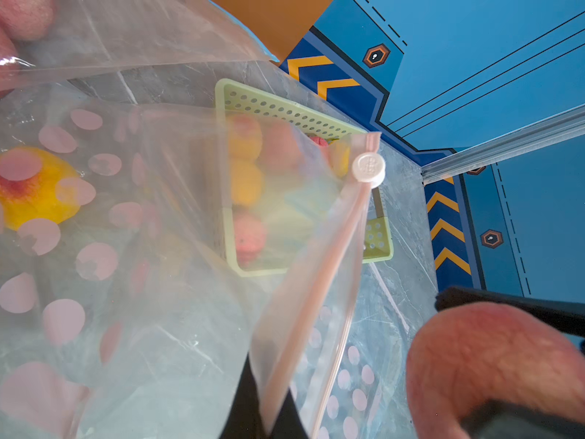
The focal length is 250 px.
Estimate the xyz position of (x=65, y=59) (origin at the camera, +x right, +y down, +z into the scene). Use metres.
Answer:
(-0.246, -0.163, 0.237)

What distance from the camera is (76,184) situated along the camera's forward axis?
22.4 centimetres

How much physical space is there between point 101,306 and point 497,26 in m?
0.68

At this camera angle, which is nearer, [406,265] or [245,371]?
[245,371]

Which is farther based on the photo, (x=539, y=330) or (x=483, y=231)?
(x=483, y=231)

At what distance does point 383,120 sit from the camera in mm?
644

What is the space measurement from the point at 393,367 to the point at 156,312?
44.6 centimetres

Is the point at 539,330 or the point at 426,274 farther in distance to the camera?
the point at 426,274

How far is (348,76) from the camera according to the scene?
20.60 inches

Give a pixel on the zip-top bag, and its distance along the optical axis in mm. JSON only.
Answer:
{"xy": [149, 303], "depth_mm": 248}

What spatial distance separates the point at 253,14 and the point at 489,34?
0.40 metres

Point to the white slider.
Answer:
(368,167)

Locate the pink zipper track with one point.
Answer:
(320, 273)

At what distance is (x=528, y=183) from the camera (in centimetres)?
67.0

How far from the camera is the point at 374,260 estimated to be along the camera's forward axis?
0.40 meters

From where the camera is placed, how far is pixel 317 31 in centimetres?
43.6

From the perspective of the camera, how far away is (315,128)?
399 millimetres

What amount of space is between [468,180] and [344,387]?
657 mm

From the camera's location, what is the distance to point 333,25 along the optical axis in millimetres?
427

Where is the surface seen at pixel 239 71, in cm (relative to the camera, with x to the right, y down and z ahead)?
(-8.9, -22.9, 39.6)
